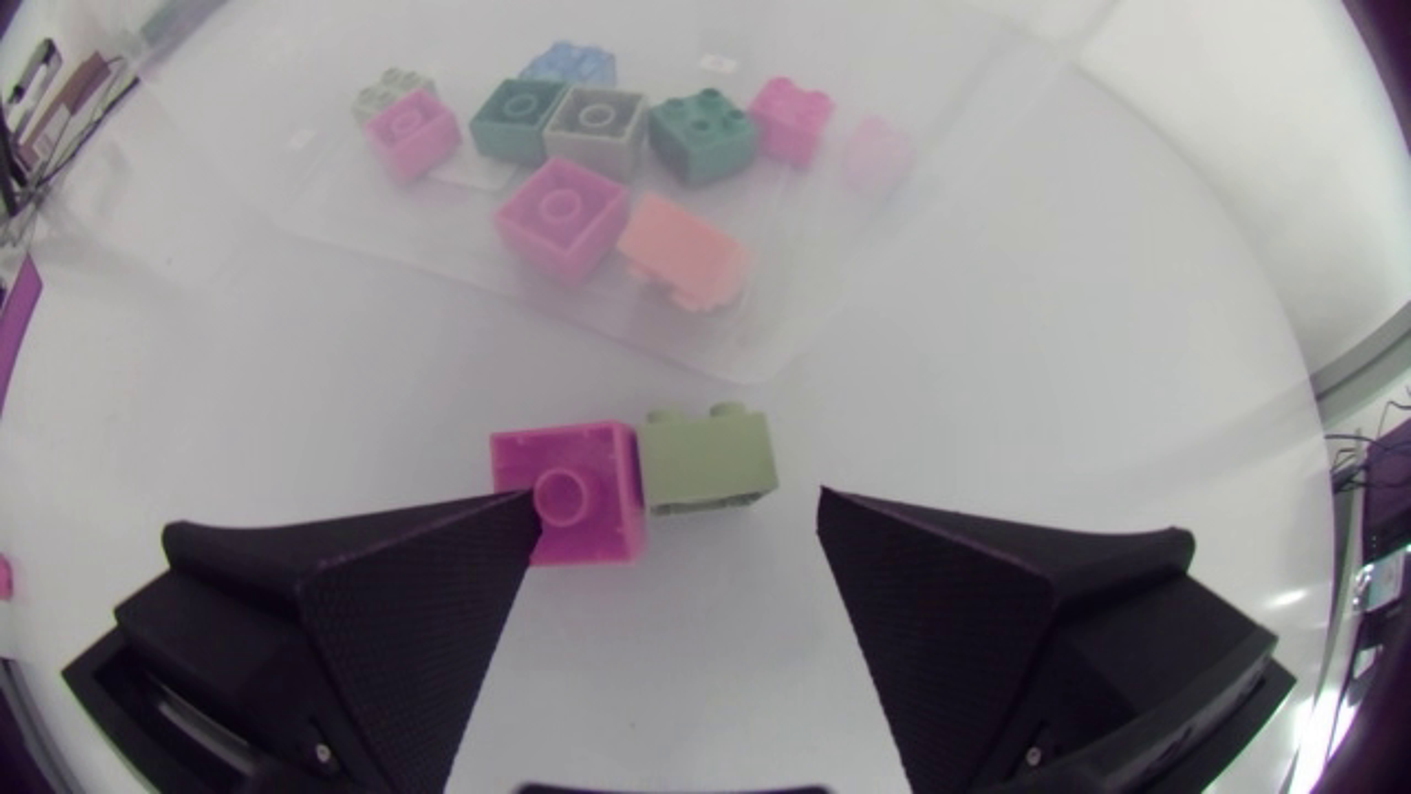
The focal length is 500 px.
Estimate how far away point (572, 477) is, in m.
0.104
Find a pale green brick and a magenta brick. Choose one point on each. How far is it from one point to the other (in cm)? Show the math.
Pale green brick: at (706, 462), depth: about 9.9 cm
Magenta brick: at (569, 490), depth: about 10.3 cm
Gap in the image plane: about 3.0 cm
Depth gap = 10.3 - 9.9 = 0.4 cm
Distance = sqrt(gap in the image plane^2 + depth gap^2) = sqrt(3.0^2 + 0.4^2) = 3.0 cm
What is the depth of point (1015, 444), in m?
0.154
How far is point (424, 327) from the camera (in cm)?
15.5
